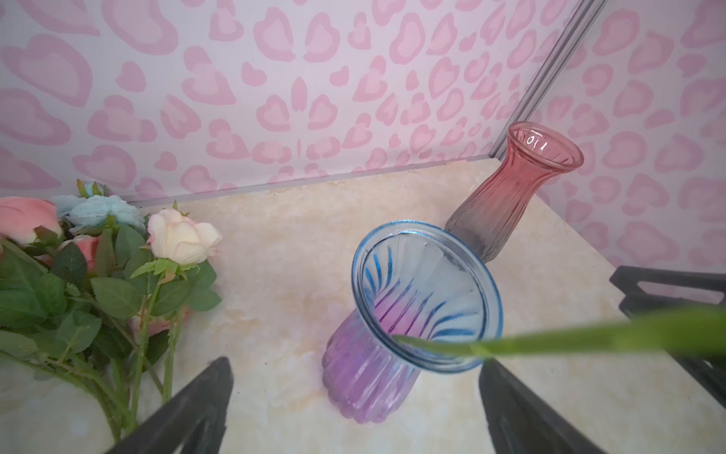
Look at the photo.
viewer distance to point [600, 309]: 18.0 in.
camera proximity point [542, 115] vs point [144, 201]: Point [144, 201].
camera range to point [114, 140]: 15.0 in.
